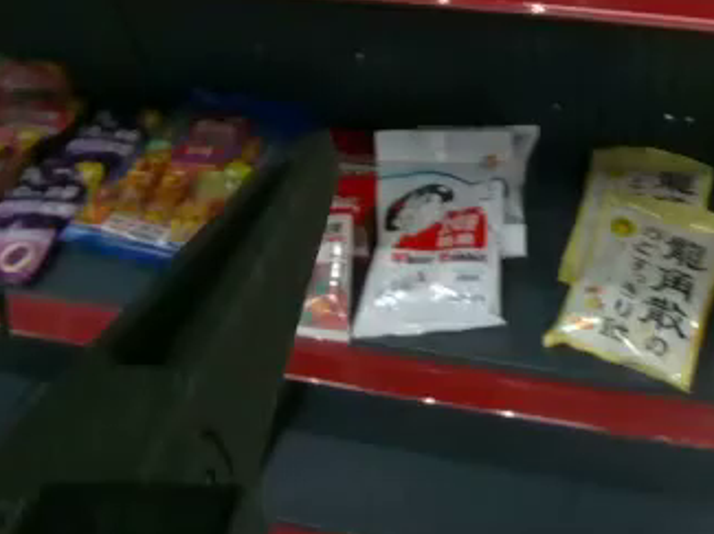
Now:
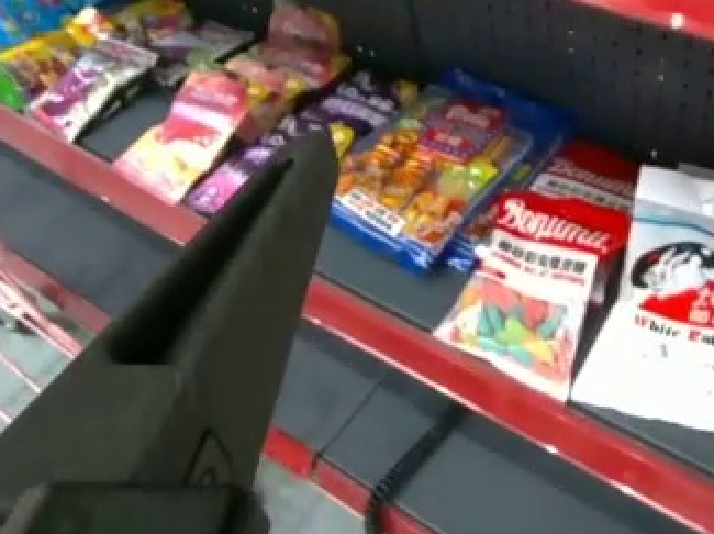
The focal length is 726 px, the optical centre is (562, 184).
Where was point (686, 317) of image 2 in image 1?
[435, 245]
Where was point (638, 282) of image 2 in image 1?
[390, 227]
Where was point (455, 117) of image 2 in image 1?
[203, 130]
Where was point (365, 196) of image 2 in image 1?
[127, 218]
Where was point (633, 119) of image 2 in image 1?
[369, 98]
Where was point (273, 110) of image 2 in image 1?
[11, 164]
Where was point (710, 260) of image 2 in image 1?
[447, 195]
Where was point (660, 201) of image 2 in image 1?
[398, 158]
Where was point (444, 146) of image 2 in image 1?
[198, 157]
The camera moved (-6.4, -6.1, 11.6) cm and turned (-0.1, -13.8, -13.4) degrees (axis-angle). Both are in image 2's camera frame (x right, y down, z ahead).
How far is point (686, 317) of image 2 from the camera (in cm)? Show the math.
Match in image 1: (435, 245)
Lens distortion: small
With the camera's turn undone = (435, 245) rotated by (0.1, 13.8, 13.4) degrees = (599, 232)
Disparity in x = 599 - 686 = -87 px
Pixels from centre = 599 - 562 = 37 px
Depth = (focal length × move right - pixels from centre × move ahead) / disparity = (726 × (-6.4) - 37 × 11.6) / (-87) = (-4646.4 - 429.2) / (-87) = -5075.6 / (-87) = 58.3 cm
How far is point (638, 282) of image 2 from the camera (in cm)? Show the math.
Match in image 1: (390, 227)
Lens distortion: small
With the camera's turn undone = (390, 227) rotated by (0.1, 13.8, 13.4) degrees = (561, 205)
Disparity in x = 561 - 638 = -77 px
Pixels from centre = 561 - 562 = -1 px
Depth = (focal length × move right - pixels from centre × move ahead) / disparity = (726 × (-6.4) - (-1) × 11.6) / (-77) = (-4646.4 - (-11.6)) / (-77) = -4634.8 / (-77) = 60.2 cm
